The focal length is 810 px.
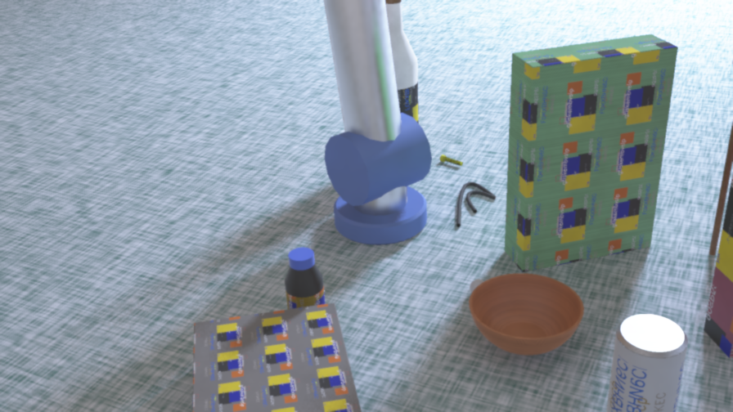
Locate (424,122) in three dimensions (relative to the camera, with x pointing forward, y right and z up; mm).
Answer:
(1582, 112, 163)

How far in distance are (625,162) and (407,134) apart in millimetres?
301

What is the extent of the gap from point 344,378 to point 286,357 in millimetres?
73

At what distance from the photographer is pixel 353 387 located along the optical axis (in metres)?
0.828

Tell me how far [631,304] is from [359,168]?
0.402m

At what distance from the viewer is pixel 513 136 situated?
1056 mm

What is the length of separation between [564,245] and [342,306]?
0.313 m

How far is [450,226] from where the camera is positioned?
1.225 m

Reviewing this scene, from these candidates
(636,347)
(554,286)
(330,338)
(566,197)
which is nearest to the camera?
(636,347)

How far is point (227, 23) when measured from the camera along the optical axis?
7.451 feet

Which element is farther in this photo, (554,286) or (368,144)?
(368,144)

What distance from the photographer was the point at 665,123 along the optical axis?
105.4 cm

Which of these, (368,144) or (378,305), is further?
(368,144)

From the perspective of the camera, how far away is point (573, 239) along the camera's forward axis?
3.615ft

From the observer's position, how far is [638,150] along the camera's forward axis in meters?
1.062

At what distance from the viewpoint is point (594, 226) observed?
3.612ft

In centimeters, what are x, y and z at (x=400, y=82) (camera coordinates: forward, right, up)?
(131.8, 5.5, 20.0)
